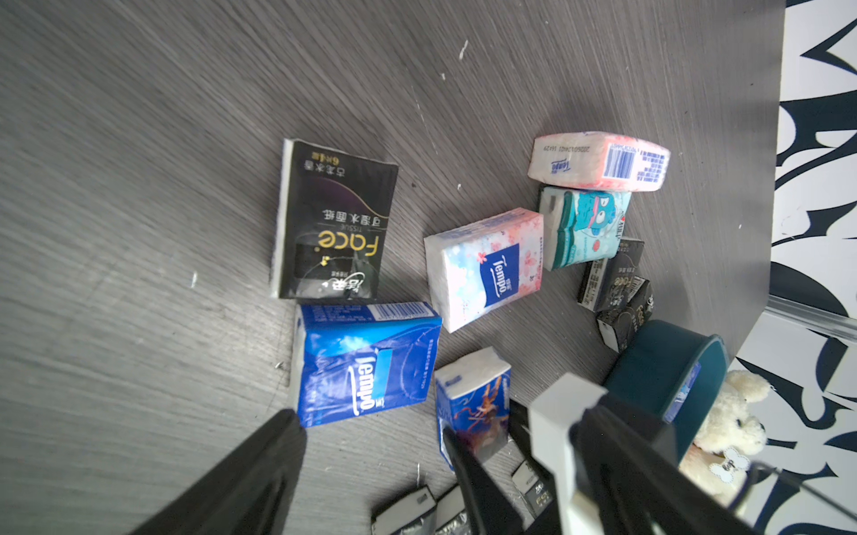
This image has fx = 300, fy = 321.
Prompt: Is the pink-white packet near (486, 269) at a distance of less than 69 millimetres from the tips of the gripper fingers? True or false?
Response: False.

